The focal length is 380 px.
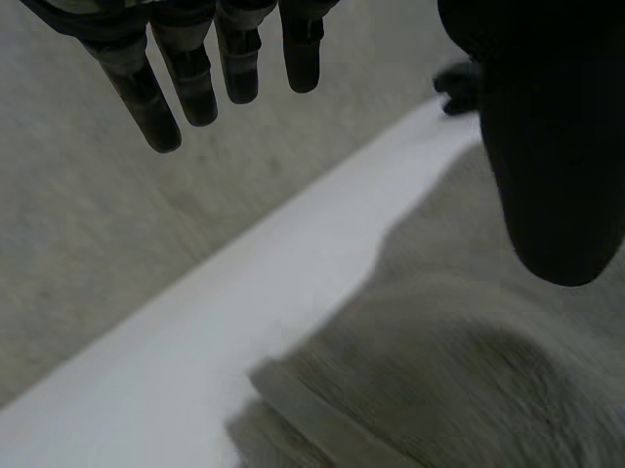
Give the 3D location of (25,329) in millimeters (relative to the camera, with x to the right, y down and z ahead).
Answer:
(-405, 129, 534)

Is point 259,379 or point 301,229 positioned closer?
point 259,379

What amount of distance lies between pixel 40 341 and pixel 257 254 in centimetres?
33.8

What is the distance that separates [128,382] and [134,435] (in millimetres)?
99

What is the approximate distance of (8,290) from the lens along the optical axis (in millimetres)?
523

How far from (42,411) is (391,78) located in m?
0.862

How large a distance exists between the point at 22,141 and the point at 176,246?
0.254 meters

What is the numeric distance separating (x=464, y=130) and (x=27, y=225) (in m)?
0.628

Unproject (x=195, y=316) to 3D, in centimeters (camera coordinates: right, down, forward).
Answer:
(-13.7, 9.2, 44.5)

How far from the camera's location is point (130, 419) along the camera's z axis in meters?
0.315

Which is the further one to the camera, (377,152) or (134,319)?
(377,152)

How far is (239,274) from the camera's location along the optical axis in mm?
498

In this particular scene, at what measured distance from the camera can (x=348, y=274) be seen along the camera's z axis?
13.38 inches

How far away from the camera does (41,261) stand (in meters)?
0.541

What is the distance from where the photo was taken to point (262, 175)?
2.344 ft

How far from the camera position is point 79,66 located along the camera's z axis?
1.826ft

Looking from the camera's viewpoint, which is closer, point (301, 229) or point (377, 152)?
point (301, 229)

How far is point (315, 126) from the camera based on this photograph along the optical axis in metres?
0.772

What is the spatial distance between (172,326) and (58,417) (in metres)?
0.141

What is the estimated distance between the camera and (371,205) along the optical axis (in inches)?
18.29

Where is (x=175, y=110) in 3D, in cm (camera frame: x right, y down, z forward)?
(-22.7, -20.9, 62.7)

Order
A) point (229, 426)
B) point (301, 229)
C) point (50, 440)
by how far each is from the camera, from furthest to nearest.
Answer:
1. point (301, 229)
2. point (50, 440)
3. point (229, 426)

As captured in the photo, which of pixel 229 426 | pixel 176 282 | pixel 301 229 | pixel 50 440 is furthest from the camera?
pixel 176 282
